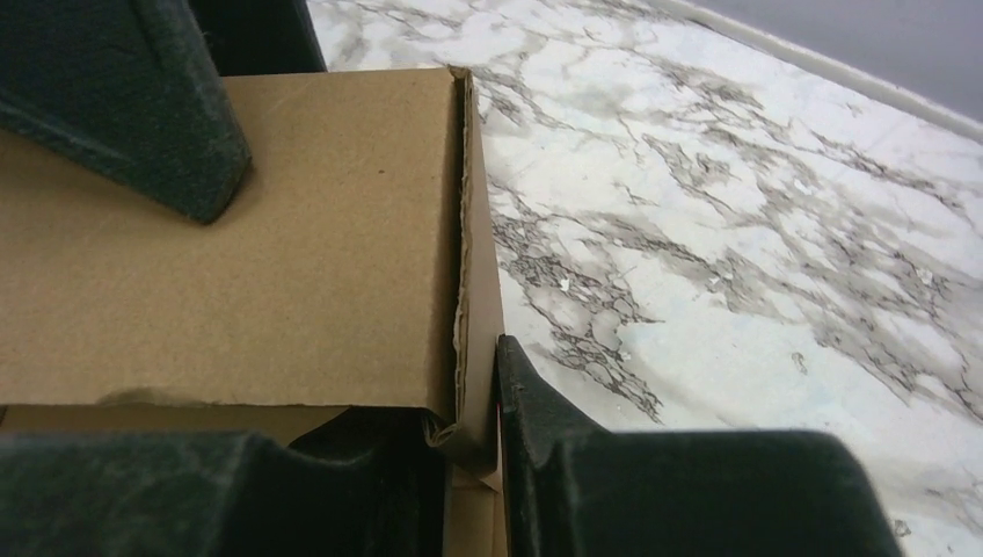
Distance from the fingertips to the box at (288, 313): 88 millimetres.
